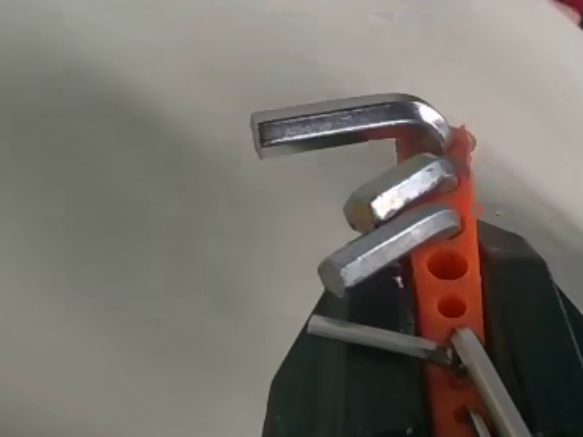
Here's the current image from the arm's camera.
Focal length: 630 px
(1) Is point x=380, y=423 or the bright key at x=337, y=123 the nearer one?
Solution: It looks like point x=380, y=423 is nearer.
(2) What depth would a depth sensor at the camera report for point x=480, y=358?
Solution: About 6.4 cm.
(3) I'm wondering how far point x=278, y=124 is from the bright key at x=337, y=123.
Solution: Around 0.8 cm.
(4) Give me the depth of point x=342, y=291.
Solution: Looks like 7.1 cm.
(5) What is the depth separation between point x=278, y=124 and point x=579, y=278, the farther of the two?
Solution: About 20.5 cm.
(6) Point x=563, y=315 to point x=480, y=358, how far?
Solution: About 1.2 cm.
(7) Estimate the real-world distance between point x=380, y=423 and point x=579, y=278.
Solution: Best guess: 26.0 cm.
